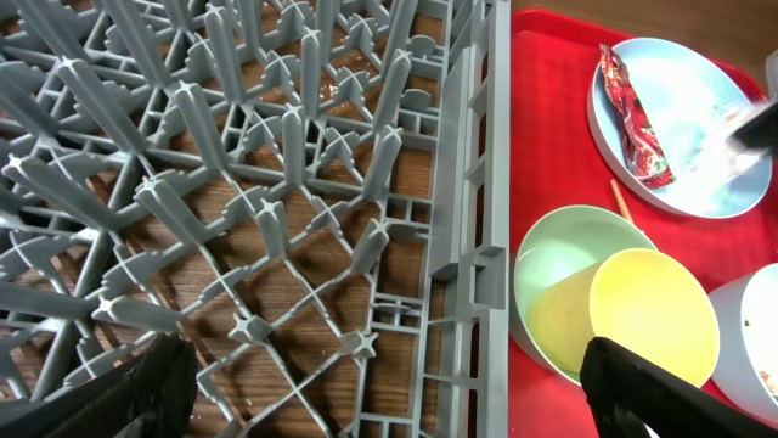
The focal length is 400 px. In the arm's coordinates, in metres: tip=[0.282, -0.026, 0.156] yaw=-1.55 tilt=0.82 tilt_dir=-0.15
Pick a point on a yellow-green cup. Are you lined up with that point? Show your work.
Yellow-green cup: pixel (633, 299)
Spot straight below the gripper: (338, 362)
Error right in the image ≈ 0.170 m
Error up in the image ≈ 0.036 m
Image right, in the arm's axes = (cos(yaw), sin(yaw)) = (cos(-1.55), sin(-1.55)) = (0.021, -1.000)
Image up, in the arm's axes = (-sin(yaw), cos(yaw)) = (1.000, 0.021)
Move = error right × image right + error up × image up = 0.170 × (0.021, -1.000) + 0.036 × (1.000, 0.021) = (0.040, -0.169) m
New position = tip + move = (0.282, -0.026) + (0.040, -0.169) = (0.322, -0.195) m
Length of the move = √(0.040² + (-0.169)²) = 0.174 m
Lined up (within 0.02 m)? 0.174 ≥ 0.02, so no
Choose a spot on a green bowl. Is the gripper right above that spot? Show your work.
Green bowl: pixel (581, 232)
Spot straight below the gripper: (338, 362)
Error right in the image ≈ 0.172 m
Error up in the image ≈ 0.091 m
Image right, in the arm's axes = (cos(yaw), sin(yaw)) = (cos(-1.55), sin(-1.55)) = (0.021, -1.000)
Image up, in the arm's axes = (-sin(yaw), cos(yaw)) = (1.000, 0.021)
Move = error right × image right + error up × image up = 0.172 × (0.021, -1.000) + 0.091 × (1.000, 0.021) = (0.095, -0.170) m
New position = tip + move = (0.282, -0.026) + (0.095, -0.170) = (0.377, -0.196) m
Length of the move = √(0.095² + (-0.170)²) = 0.195 m
Lined up (within 0.02 m)? 0.195 ≥ 0.02, so no
